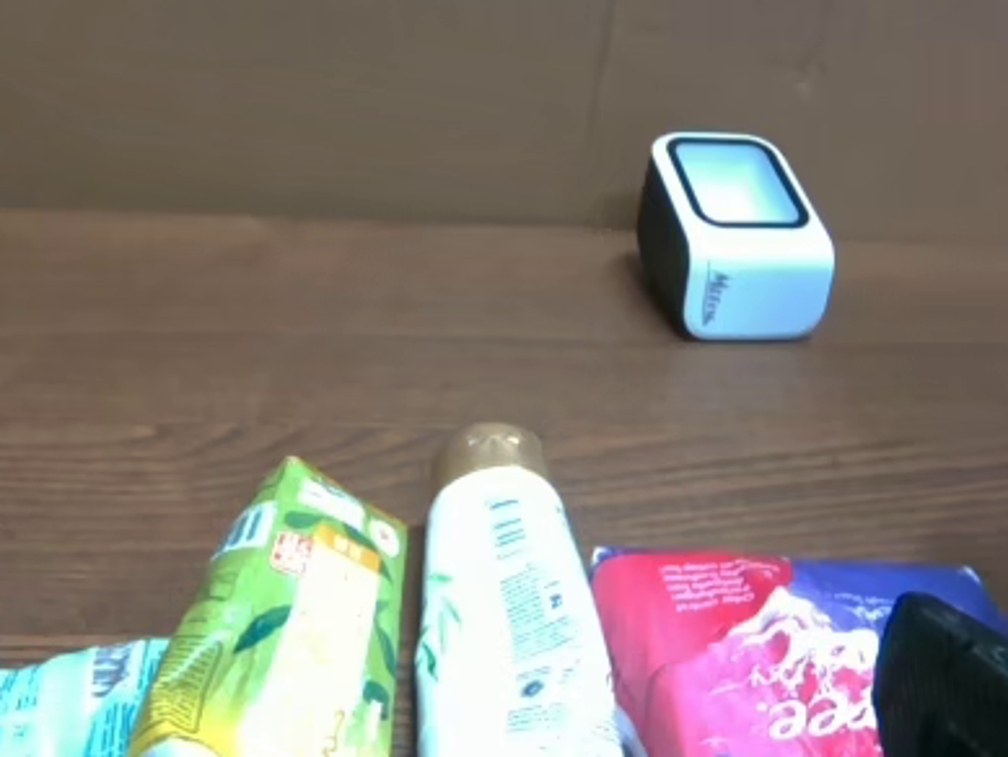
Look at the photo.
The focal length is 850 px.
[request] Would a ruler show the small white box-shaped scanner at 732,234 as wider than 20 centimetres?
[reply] no
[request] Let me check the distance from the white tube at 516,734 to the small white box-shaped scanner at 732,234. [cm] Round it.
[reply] 34 centimetres
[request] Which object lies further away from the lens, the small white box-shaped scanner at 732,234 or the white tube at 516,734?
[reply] the small white box-shaped scanner
